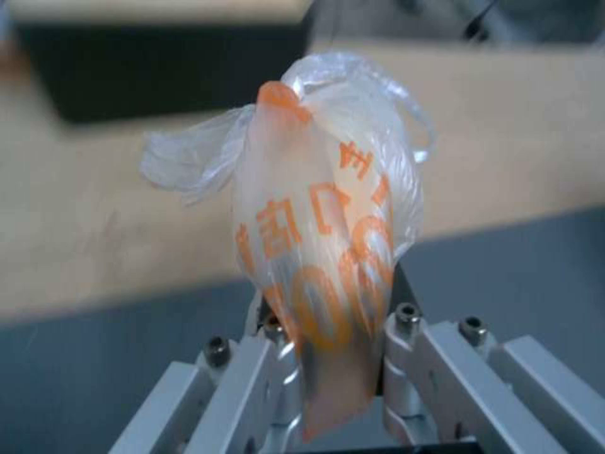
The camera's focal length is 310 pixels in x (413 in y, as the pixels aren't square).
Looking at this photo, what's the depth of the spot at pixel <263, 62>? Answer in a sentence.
In camera coordinates, the spot at pixel <263, 62> has a depth of 269 mm.

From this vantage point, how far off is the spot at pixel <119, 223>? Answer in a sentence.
The estimated depth of the spot at pixel <119, 223> from the camera is 230 mm.

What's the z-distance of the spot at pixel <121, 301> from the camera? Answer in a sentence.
The spot at pixel <121, 301> appears at a camera distance of 203 mm.

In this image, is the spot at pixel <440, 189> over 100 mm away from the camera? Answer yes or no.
yes

